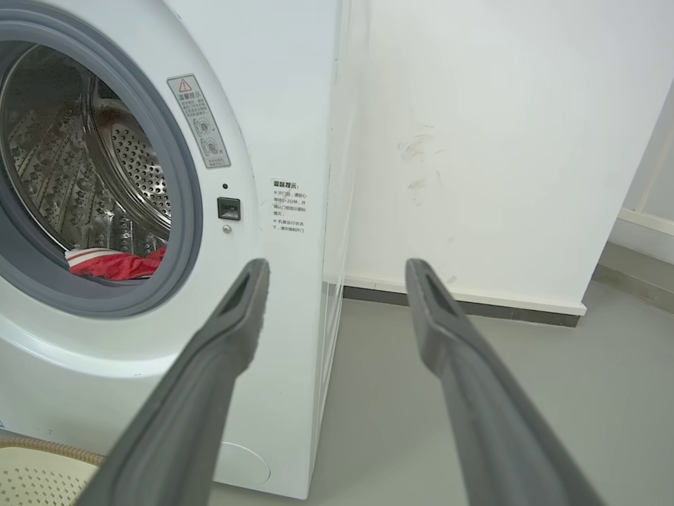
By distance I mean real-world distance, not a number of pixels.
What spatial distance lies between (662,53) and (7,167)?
1.17 meters

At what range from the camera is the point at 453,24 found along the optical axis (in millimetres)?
714

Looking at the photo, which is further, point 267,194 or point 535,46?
point 535,46

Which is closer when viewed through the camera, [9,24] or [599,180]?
[9,24]

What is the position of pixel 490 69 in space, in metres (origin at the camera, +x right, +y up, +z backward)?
(0.332, 0.399, -0.740)

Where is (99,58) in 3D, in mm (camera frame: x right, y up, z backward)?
(-208, 170, -288)

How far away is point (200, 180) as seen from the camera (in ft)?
1.09

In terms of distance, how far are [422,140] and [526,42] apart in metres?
0.28

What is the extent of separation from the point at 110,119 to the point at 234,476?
699 millimetres

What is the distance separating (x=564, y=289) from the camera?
93.6cm

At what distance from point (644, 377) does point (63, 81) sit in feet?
4.65

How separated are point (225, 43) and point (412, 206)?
709 mm

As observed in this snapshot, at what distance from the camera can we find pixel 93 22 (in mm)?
279

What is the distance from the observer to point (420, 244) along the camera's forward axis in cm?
95.2

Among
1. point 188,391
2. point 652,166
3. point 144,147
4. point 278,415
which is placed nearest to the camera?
point 188,391

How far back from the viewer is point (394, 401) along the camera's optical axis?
740mm

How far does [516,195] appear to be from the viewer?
0.85 meters

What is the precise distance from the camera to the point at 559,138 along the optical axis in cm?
77.6

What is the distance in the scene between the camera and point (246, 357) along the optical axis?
0.282ft

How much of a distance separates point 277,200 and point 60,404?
0.49 meters

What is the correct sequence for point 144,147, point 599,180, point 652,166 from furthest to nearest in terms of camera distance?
point 652,166 > point 599,180 > point 144,147

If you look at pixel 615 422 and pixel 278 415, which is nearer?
pixel 278 415

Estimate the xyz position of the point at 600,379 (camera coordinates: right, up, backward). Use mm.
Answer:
(640, -307, -829)
